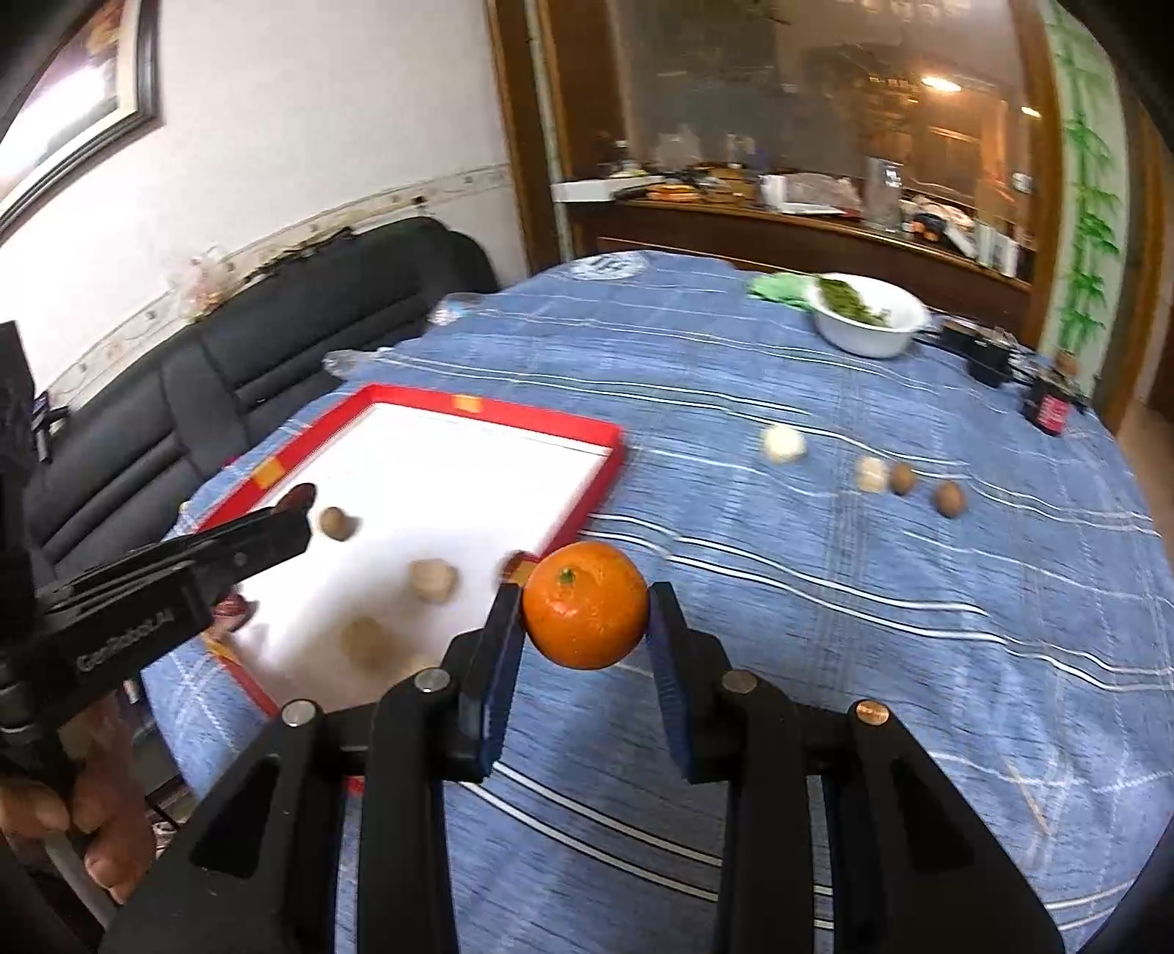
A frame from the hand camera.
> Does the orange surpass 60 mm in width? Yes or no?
No.
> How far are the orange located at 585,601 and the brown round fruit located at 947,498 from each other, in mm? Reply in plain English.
Around 252 mm, point to point.
